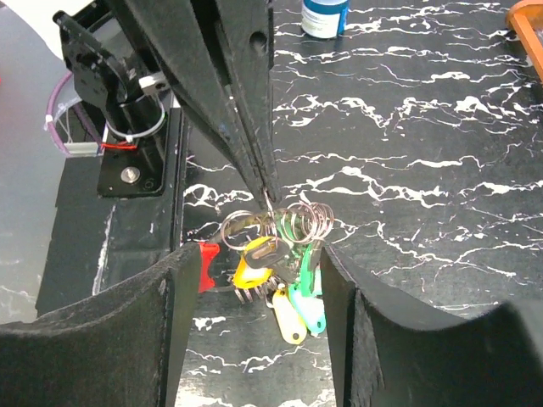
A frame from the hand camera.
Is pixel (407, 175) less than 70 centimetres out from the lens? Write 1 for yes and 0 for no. 1
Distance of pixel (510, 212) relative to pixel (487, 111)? 14.5 centimetres.
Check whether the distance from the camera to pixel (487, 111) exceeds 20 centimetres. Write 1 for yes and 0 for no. 1
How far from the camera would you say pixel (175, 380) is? 10.7 centimetres.
